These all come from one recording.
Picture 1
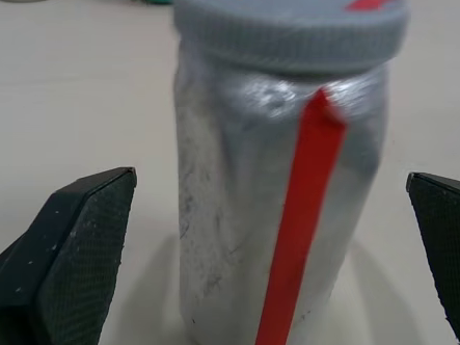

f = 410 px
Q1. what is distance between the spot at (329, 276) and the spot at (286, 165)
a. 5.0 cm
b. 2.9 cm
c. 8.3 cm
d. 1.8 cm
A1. a.

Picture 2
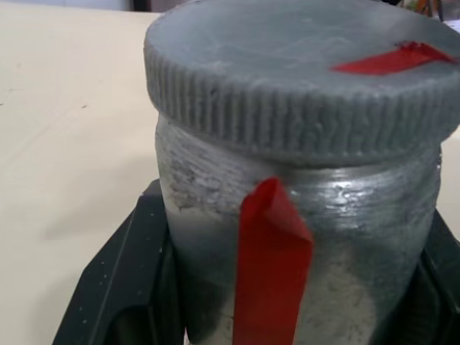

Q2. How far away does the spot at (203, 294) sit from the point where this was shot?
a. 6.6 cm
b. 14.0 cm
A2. a.

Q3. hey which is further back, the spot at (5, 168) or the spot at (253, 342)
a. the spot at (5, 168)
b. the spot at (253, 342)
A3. a.

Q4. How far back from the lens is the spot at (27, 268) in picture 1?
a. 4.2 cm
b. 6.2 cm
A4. b.

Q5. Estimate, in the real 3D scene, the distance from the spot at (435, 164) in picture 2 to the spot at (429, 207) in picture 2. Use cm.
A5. 0.7 cm

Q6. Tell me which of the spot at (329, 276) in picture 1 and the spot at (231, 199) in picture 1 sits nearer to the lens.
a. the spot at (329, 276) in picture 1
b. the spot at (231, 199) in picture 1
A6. b.

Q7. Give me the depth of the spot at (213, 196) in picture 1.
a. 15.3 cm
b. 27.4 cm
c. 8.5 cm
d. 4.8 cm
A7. c.

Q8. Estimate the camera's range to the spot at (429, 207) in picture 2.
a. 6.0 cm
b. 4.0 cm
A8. a.

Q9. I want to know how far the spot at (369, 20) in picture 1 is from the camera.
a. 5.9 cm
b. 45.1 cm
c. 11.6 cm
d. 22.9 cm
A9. a.

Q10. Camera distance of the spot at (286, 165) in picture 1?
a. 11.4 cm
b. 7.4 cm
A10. b.

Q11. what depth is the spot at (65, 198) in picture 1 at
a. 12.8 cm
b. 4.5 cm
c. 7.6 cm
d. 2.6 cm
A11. c.

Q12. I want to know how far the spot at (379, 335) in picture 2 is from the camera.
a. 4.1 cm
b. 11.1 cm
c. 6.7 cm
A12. c.

